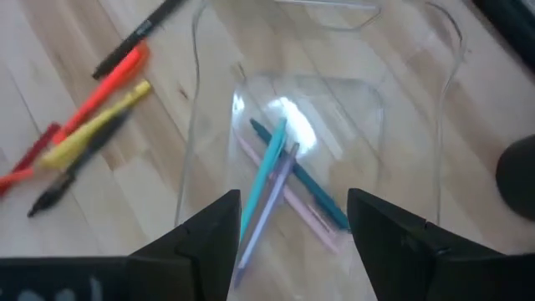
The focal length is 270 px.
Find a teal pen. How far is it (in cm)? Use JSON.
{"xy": [276, 145], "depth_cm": 24.1}
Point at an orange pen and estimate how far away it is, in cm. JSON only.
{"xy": [127, 69], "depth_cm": 27.7}
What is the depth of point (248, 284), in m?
0.25
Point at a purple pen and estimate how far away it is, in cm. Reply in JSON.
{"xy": [287, 163], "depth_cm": 25.1}
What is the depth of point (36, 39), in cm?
29.2
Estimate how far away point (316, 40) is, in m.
0.28
